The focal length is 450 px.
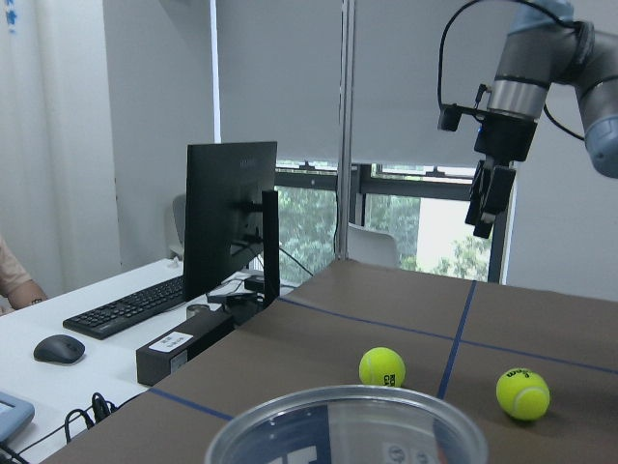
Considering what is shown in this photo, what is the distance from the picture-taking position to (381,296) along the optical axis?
1.071 m

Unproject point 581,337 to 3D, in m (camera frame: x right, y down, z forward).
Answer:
(0.541, 0.206, 0.887)

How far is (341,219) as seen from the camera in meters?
1.349

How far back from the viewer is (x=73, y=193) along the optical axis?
2178 millimetres

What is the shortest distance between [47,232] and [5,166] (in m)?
0.363

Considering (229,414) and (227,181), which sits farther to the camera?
(227,181)

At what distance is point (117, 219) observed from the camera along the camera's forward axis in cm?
212.1

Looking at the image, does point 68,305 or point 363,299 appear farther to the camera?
point 68,305

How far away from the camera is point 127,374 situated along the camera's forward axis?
2.895ft

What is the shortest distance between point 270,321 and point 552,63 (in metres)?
0.652

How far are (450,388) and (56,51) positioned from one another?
2191 mm

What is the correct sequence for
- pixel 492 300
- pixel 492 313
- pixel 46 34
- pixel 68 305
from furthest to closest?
1. pixel 46 34
2. pixel 68 305
3. pixel 492 300
4. pixel 492 313

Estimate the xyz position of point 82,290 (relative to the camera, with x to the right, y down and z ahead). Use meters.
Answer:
(-0.666, 0.166, 1.318)

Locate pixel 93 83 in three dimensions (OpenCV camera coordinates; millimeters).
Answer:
(-970, -675, 2011)

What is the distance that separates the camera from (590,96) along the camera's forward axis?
0.573 meters

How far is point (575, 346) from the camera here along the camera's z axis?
849mm

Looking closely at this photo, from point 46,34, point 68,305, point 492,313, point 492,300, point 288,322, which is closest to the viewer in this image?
point 288,322

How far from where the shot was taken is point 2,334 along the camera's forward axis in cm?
102.9

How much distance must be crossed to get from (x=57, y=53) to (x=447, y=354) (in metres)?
2.128

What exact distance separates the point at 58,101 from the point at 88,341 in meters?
1.535

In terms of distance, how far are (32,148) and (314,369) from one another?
200.5 centimetres

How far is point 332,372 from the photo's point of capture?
732 millimetres

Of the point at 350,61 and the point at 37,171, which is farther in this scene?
the point at 37,171
